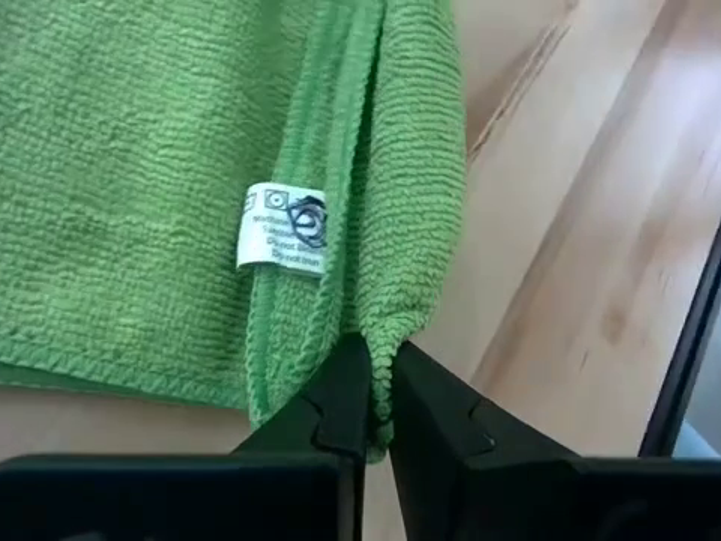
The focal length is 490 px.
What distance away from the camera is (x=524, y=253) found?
0.17 metres

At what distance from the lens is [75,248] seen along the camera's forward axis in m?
0.10

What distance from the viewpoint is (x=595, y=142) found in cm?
19.6

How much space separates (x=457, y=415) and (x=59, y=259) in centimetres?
8.4

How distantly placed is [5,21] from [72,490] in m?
0.10

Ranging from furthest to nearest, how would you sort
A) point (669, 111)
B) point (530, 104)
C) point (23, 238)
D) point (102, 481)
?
point (669, 111), point (530, 104), point (23, 238), point (102, 481)

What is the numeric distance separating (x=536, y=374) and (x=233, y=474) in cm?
15.7

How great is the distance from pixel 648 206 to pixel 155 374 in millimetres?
207

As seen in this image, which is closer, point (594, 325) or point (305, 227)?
point (305, 227)

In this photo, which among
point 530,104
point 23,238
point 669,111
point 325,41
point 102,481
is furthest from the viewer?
point 669,111

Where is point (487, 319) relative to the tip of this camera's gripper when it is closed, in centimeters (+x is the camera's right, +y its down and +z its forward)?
(3.6, -0.4, 5.1)

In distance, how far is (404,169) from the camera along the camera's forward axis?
10.9cm

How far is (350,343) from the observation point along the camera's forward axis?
9.9cm

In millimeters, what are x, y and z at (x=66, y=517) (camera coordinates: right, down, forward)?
(-21, 18, 34)

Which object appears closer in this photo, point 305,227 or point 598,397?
point 305,227

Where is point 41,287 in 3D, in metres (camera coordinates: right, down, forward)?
(-0.065, 0.004, 0.095)

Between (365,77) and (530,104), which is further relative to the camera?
(530,104)

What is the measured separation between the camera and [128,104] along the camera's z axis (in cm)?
10.7

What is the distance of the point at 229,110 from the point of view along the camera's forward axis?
4.50 inches

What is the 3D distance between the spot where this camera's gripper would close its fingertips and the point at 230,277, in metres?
0.04

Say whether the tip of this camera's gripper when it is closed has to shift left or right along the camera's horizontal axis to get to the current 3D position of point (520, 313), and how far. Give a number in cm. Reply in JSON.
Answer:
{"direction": "right", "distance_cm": 5.0}

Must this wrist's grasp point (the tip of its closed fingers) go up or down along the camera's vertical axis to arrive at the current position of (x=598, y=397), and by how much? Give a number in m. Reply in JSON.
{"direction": "down", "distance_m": 0.029}

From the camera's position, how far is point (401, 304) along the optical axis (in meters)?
0.10

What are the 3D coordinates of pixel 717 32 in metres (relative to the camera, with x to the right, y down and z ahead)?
(0.184, -0.123, 0.258)

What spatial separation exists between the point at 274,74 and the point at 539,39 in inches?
4.47

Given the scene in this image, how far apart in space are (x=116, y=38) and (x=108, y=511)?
0.11m

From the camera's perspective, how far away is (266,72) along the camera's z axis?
0.12 m
